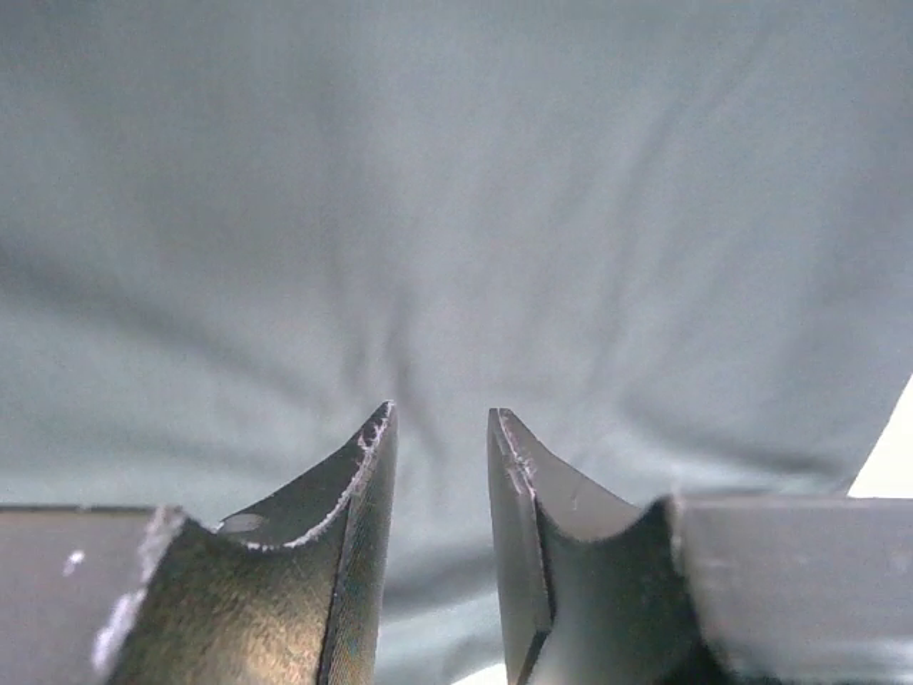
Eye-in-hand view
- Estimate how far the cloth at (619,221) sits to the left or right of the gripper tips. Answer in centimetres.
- My estimate is 6.8 centimeters to the right.
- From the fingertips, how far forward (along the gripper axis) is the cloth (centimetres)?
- 9.5 centimeters in the pointing direction.
